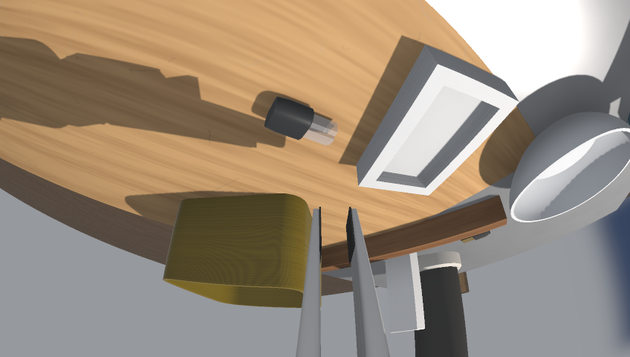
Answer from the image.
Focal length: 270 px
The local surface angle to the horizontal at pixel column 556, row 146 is 71°.
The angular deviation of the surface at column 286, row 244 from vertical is 0°.
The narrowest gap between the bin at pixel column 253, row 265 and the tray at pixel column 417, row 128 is 5.7 centimetres.
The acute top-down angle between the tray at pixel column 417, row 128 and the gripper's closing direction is 77°.
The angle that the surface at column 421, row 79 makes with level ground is 90°.
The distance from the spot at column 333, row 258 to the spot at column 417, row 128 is 20.2 centimetres.
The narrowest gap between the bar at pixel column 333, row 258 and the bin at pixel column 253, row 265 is 0.7 centimetres.
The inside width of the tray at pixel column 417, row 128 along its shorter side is 3.6 centimetres.
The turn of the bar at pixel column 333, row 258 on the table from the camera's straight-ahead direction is 52°.
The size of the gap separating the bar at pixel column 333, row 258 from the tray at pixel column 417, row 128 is 8.1 centimetres.
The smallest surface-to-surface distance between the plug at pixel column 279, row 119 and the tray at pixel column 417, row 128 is 2.4 centimetres.
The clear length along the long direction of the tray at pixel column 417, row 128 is 7.3 centimetres.
